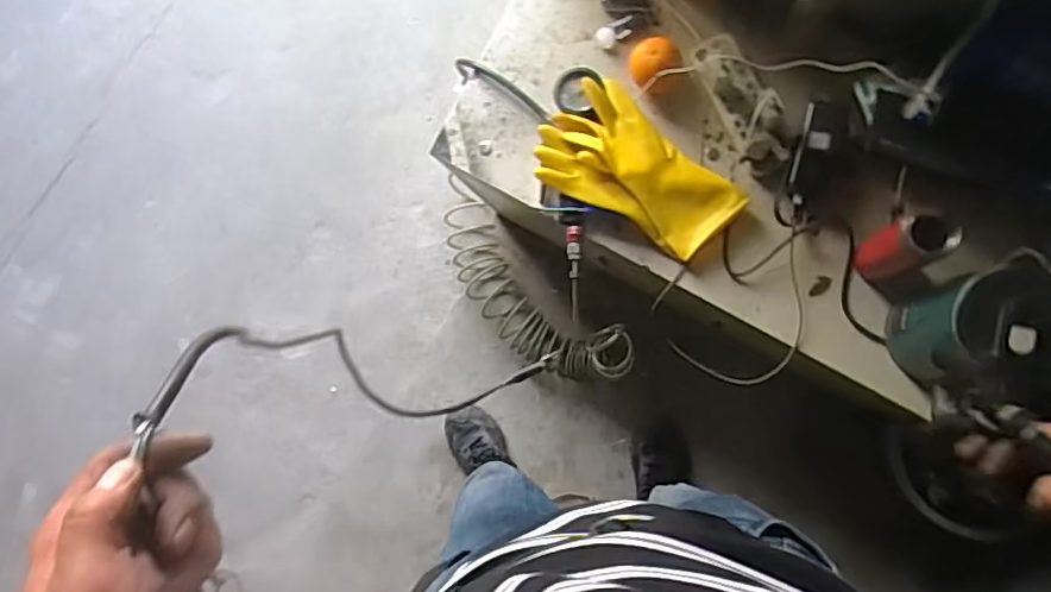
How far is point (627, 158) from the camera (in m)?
0.863
